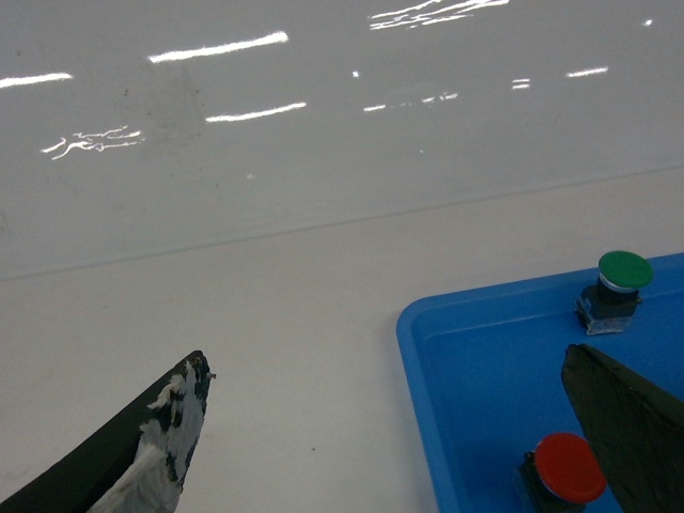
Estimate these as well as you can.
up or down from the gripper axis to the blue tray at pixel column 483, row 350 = down
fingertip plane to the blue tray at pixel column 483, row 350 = 0.216 meters
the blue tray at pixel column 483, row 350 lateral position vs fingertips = 0.108 meters to the right
